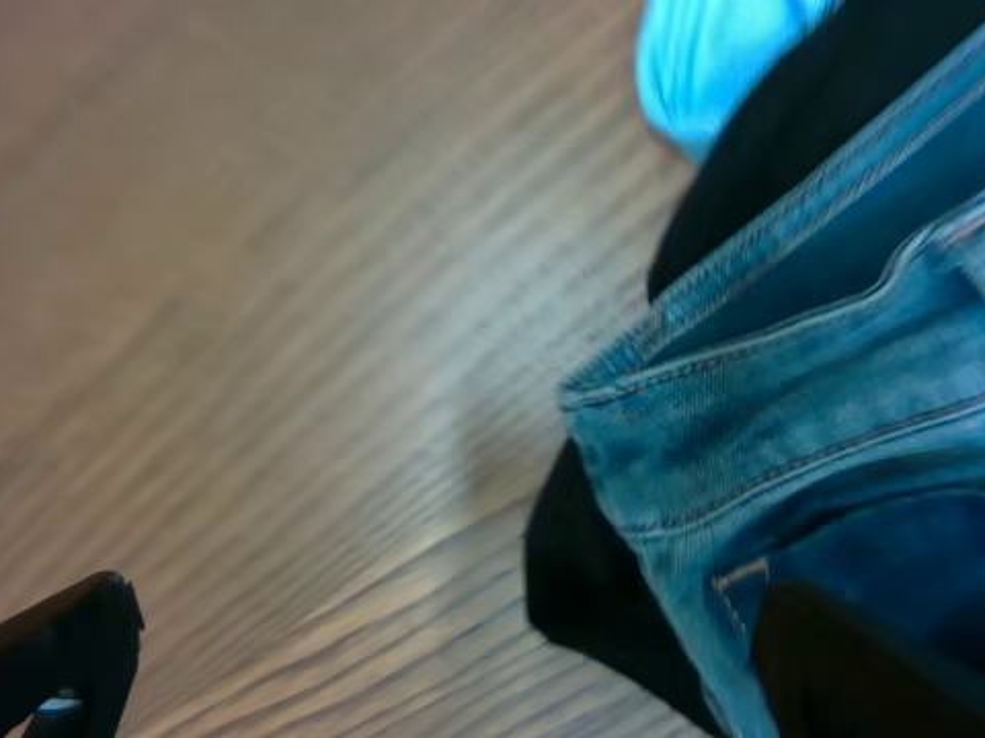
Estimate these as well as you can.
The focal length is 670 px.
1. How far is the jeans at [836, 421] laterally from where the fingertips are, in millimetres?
right by 84 millimetres
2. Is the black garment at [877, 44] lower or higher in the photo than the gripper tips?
higher
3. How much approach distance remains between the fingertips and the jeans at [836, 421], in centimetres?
5.4 centimetres
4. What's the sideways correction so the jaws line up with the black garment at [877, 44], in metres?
right by 0.096 metres
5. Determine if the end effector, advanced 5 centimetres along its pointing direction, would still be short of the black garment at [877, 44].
yes
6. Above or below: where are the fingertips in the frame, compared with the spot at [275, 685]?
above
